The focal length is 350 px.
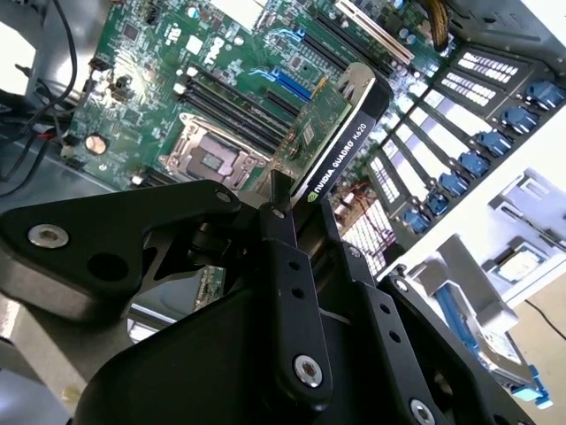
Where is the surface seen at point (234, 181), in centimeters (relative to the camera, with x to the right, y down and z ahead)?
(-5.3, -3.4, 39.5)

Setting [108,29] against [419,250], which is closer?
[419,250]

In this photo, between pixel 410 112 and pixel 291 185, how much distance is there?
0.263m

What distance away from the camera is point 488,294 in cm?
36.9

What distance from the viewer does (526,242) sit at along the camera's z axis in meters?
0.465

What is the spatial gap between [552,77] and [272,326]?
27.0cm

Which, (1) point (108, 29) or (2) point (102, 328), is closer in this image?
(2) point (102, 328)

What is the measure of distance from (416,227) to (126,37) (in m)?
0.309

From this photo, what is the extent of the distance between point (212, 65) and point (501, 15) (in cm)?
23.6

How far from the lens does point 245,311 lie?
0.079 m

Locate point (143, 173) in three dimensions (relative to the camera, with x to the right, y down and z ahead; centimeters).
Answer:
(-14.9, -4.1, 37.7)

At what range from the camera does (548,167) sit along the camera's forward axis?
0.416m

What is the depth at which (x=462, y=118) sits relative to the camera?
0.278 m

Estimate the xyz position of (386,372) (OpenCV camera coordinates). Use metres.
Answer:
(0.021, 0.032, 0.070)

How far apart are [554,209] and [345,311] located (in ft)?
1.561

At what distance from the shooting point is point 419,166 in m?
0.297

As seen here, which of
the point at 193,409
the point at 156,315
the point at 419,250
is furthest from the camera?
the point at 156,315

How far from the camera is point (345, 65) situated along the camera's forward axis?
333 millimetres

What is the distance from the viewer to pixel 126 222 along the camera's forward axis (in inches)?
3.10

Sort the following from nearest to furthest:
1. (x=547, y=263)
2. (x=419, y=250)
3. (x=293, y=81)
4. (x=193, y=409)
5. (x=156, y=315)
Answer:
1. (x=193, y=409)
2. (x=419, y=250)
3. (x=156, y=315)
4. (x=293, y=81)
5. (x=547, y=263)

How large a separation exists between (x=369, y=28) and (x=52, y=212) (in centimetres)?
31.3

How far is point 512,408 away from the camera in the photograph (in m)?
0.079
